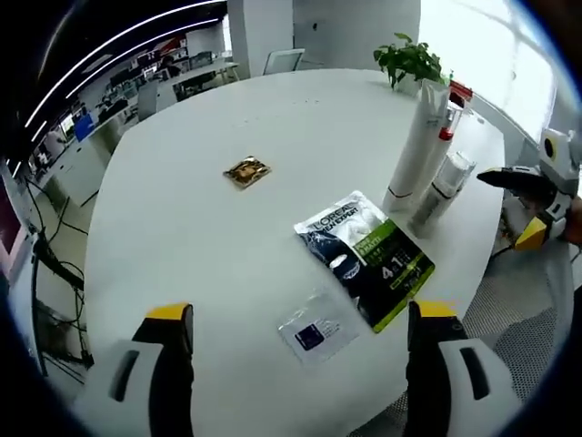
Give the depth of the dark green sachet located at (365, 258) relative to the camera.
21.1 cm
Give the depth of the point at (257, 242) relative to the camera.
23.3 cm
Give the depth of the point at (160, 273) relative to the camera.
20.4 cm
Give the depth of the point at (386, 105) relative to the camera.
54.1 cm
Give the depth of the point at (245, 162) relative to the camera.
33.1 cm
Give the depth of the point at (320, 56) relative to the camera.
233.4 cm
